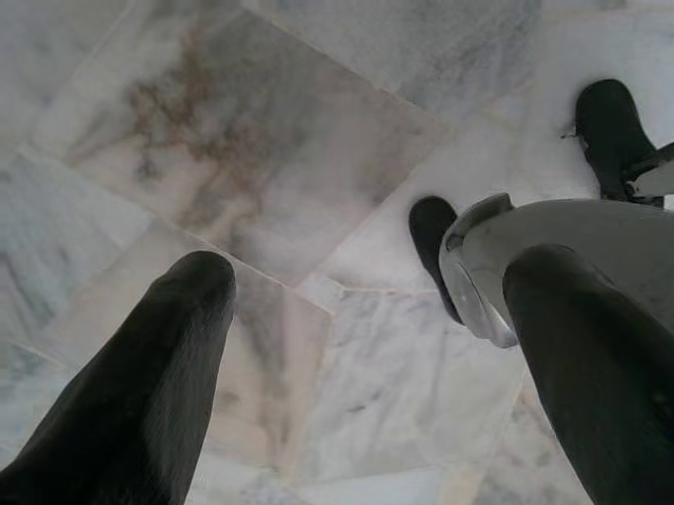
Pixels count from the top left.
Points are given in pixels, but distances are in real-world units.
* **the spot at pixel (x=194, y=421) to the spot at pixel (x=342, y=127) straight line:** 547 millimetres
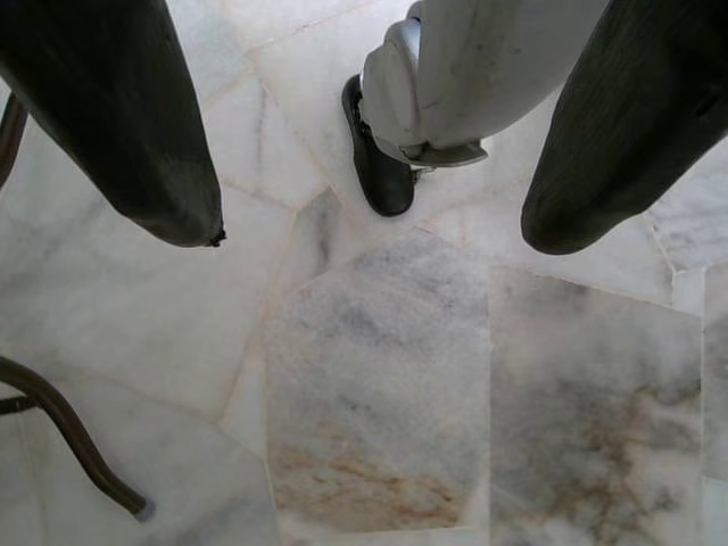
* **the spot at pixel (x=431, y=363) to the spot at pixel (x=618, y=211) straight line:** 588 millimetres
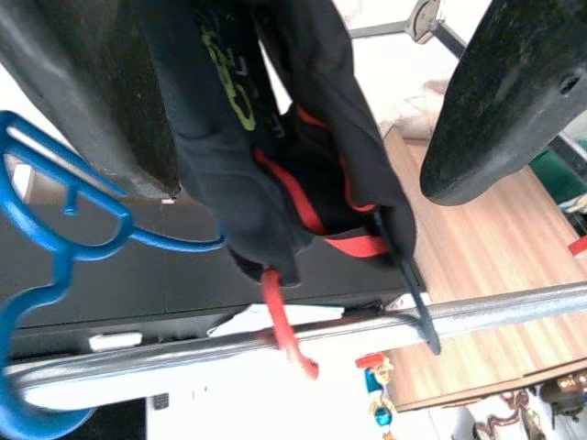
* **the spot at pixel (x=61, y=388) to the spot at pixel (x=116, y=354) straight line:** 21 millimetres
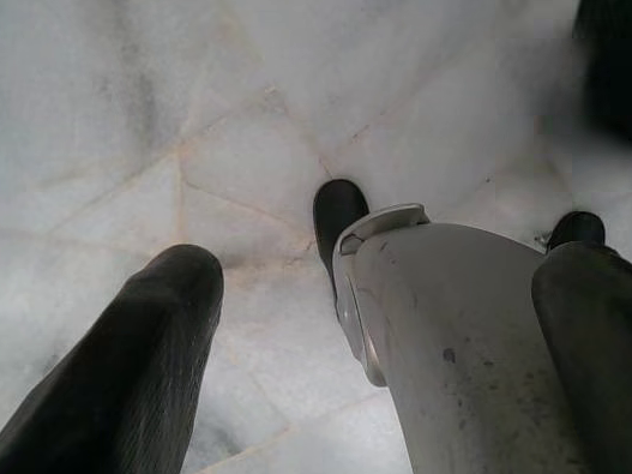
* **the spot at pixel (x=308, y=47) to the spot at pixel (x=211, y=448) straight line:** 525 millimetres
